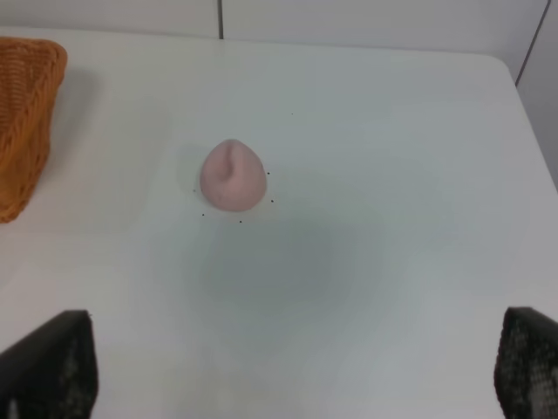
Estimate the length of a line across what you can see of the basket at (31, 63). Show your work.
Actual span ≈ 14.0 cm
Edges: (33, 39), (33, 189)
Span in the image = 189 - 39 = 150 px
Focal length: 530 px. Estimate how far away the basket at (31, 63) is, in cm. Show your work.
Depth = focal length * actual span / span in the image = 530 * 14.0 / 150 = 49.5 cm
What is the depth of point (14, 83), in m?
0.523
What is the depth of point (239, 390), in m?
0.384
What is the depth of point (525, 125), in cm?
59.1
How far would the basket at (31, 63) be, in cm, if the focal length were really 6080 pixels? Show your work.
Depth = focal length * actual span / span in the image = 6080 * 14.0 / 150 = 567.5 cm
